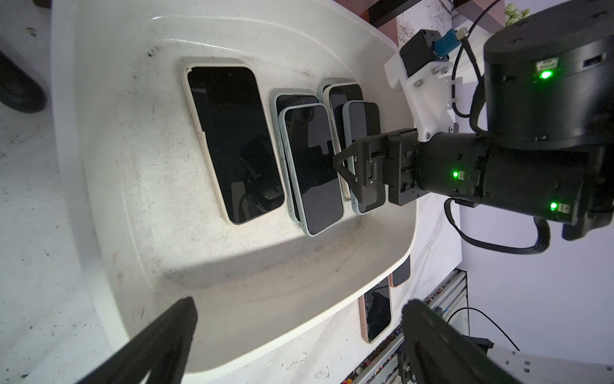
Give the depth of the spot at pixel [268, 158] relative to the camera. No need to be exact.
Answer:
10 inches
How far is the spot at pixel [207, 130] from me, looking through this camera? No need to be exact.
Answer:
8 inches
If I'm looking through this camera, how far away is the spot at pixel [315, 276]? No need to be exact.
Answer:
10 inches
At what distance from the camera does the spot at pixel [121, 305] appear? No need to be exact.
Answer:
5 inches
